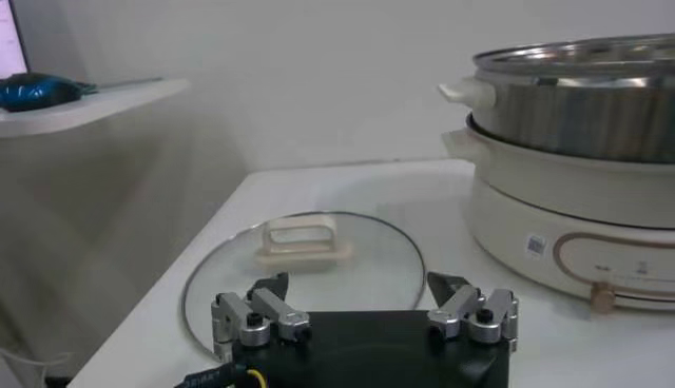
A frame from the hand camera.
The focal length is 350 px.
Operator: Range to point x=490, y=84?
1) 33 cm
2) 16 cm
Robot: 1) 33 cm
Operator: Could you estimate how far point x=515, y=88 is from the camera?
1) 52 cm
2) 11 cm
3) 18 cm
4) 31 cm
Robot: 4) 31 cm
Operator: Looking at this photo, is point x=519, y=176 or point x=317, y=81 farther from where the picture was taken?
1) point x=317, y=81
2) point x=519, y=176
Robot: 1) point x=317, y=81
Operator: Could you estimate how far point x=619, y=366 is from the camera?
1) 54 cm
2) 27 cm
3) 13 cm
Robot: 2) 27 cm
